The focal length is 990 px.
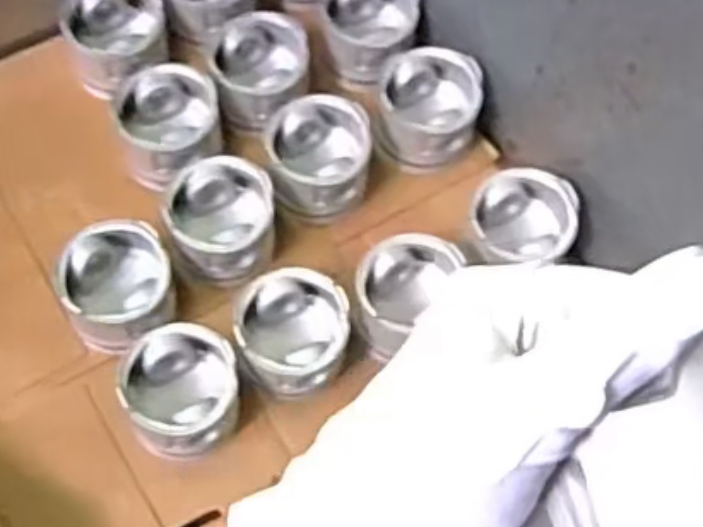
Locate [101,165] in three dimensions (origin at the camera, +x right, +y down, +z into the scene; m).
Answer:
(-0.262, -0.103, 1.038)

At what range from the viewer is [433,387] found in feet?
0.86

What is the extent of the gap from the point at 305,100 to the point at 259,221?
0.14 metres

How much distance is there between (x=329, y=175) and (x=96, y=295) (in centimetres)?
24.6

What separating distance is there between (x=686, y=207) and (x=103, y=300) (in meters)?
0.52

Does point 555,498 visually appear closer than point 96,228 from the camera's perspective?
Yes

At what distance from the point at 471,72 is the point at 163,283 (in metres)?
0.38

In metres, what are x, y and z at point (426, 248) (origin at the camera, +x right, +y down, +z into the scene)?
(0.070, -0.014, 0.932)

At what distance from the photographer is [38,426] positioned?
3.010ft

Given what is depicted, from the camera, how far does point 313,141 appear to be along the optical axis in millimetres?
1003

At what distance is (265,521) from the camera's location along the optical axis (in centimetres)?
26.9

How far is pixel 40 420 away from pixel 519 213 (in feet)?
1.64

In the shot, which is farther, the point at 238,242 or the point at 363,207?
the point at 363,207

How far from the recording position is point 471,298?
26.6 cm

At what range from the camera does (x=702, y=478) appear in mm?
265

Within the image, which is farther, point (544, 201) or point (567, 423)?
point (544, 201)

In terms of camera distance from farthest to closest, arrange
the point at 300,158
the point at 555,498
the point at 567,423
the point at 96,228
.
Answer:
the point at 300,158, the point at 96,228, the point at 555,498, the point at 567,423

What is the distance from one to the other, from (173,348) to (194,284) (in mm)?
83

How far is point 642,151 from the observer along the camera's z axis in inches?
33.18

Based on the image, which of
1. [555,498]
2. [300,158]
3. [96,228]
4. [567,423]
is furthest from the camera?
[300,158]

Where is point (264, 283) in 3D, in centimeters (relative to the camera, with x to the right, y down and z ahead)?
(-8.0, 1.8, 91.2)

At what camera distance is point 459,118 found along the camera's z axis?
98.4 centimetres

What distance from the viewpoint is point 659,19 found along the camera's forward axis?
0.75 metres
